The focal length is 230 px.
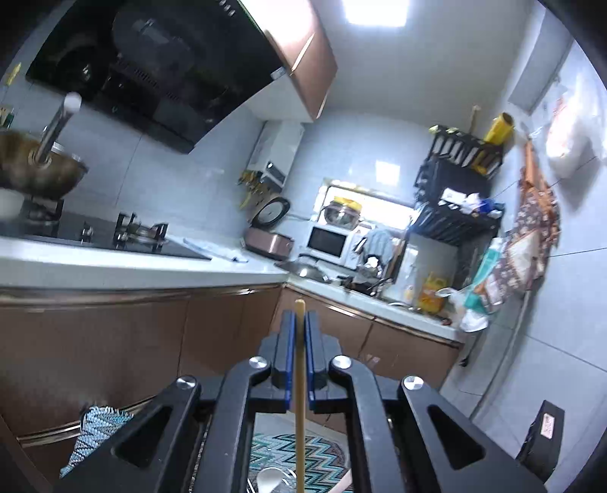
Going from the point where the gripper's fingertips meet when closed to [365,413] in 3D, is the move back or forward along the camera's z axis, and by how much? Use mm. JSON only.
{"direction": "back", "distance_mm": 78}

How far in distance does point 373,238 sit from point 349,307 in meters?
0.477

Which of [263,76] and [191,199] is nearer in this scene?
[263,76]

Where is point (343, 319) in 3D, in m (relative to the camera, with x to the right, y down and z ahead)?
(0.189, 0.286, 0.998)

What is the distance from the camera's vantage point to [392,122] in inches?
61.03

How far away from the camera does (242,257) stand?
3.041 ft

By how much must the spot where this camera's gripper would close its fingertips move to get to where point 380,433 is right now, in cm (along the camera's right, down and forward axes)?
(2.1, 1.2, -8.6)

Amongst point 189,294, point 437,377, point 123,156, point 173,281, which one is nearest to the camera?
point 173,281

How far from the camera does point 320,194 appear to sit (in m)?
1.694

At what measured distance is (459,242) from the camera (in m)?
1.207

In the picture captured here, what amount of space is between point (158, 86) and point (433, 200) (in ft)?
3.867

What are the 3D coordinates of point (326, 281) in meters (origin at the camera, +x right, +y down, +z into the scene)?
(0.128, 0.132, 1.145)

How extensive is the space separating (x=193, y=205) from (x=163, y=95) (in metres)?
0.635

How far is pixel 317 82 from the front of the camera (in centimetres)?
103.2

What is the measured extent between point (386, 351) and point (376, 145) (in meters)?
1.450

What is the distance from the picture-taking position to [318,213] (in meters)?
1.682

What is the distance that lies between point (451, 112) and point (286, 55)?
123.6cm

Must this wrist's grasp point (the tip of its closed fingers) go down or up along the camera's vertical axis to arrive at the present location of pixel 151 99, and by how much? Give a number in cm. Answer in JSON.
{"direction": "up", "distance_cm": 58.8}

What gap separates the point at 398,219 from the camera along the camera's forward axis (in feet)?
5.130

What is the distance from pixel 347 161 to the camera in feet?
5.412

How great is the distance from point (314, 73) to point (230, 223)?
1059 millimetres

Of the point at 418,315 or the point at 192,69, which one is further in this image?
the point at 418,315

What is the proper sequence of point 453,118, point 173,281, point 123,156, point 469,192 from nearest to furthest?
point 173,281 → point 123,156 → point 469,192 → point 453,118

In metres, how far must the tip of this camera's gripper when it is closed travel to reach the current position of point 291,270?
1.011

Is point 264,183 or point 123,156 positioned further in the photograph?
point 264,183

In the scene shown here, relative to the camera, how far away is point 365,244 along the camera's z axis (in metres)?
1.274

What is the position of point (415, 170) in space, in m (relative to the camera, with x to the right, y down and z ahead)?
(0.844, -0.628, 1.486)
